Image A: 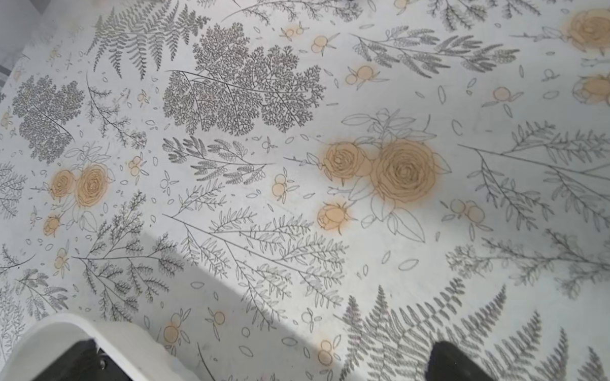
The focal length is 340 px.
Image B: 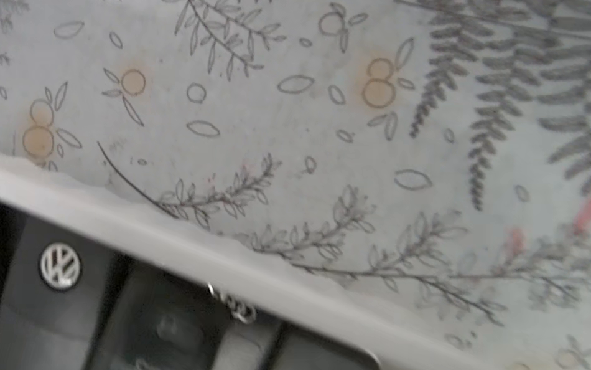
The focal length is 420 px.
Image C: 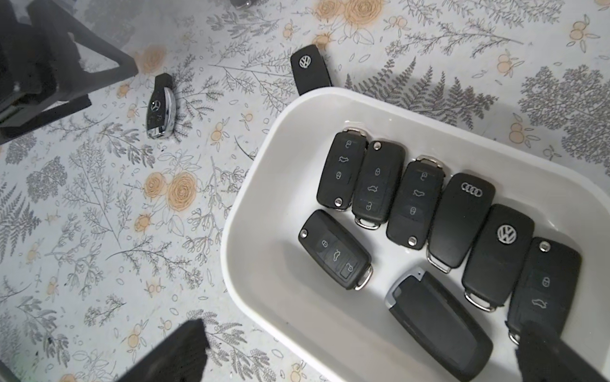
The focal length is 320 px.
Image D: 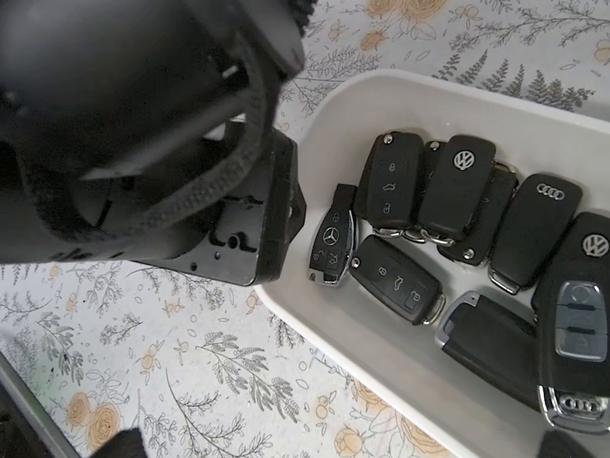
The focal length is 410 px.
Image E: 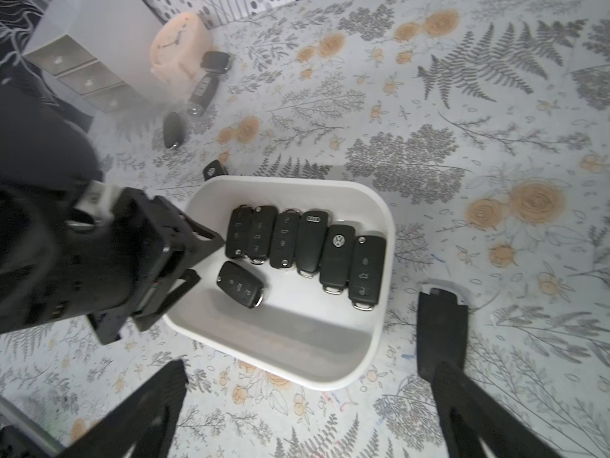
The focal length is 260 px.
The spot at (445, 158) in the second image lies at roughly 14.7 cm from the camera.
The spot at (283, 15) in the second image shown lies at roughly 14.0 cm from the camera.
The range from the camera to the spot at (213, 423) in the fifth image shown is 29.0 cm.
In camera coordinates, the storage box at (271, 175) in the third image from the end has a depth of 27.8 cm.
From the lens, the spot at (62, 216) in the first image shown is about 31.0 cm away.
